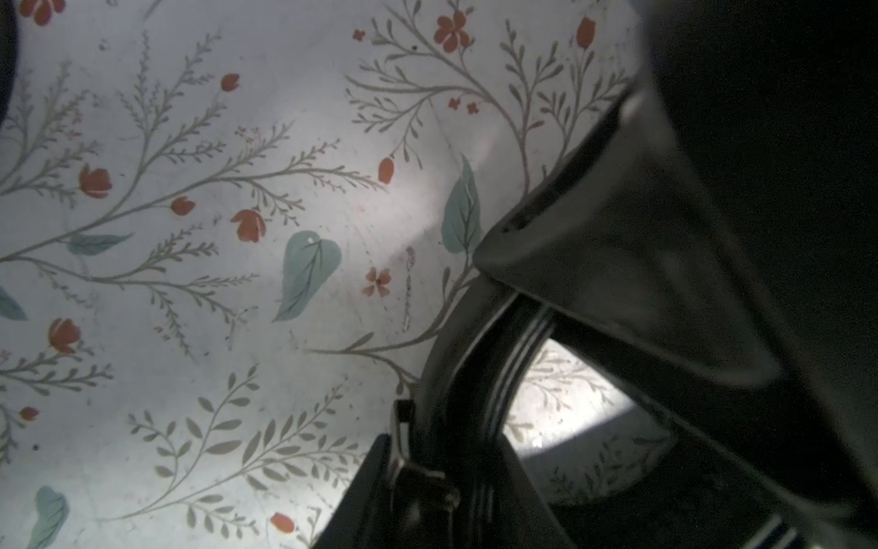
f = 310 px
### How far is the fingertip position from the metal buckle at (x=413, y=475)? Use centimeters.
1.8

